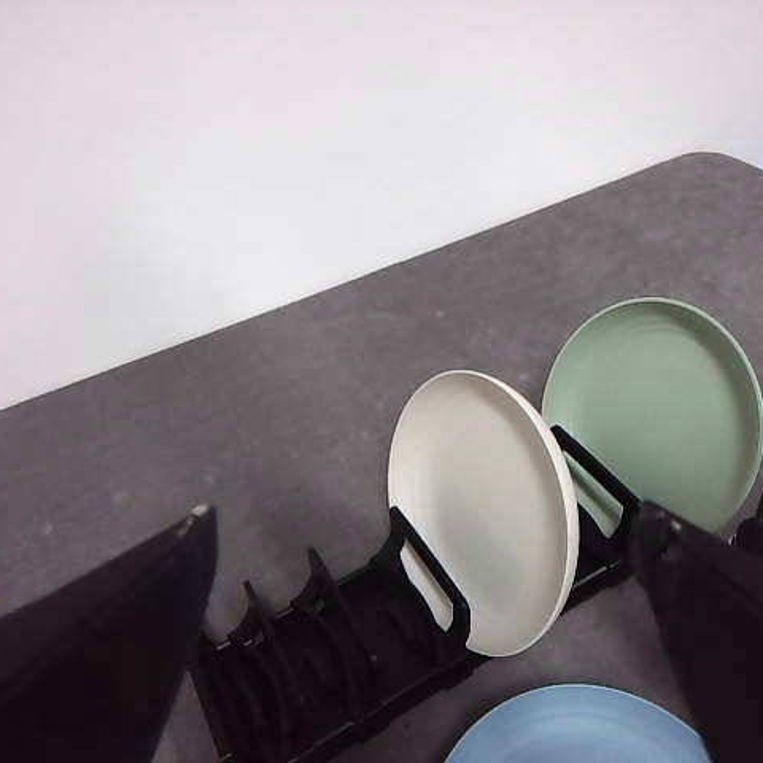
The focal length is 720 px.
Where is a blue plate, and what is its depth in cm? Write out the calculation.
Pixel: (571, 722)
Endpoints: (476, 724), (684, 724)
Size in pixels = 684 - 476 = 208 px
Real size ≈ 13.6 cm
Depth = focal length × real size / size in pixels = 720 × 13.6 / 208 = 47.1 cm
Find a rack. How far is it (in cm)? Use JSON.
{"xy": [313, 676], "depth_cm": 52.7}
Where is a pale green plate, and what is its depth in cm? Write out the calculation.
Pixel: (654, 385)
Endpoints: (579, 329), (756, 471)
Size in pixels = √((756 - 579)² + (471 - 329)²) = 227 px
Real size ≈ 18.3 cm
Depth = focal length × real size / size in pixels = 720 × 18.3 / 227 = 58.0 cm
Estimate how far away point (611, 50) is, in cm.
94.1
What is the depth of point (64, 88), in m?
0.650
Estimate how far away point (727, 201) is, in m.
1.016
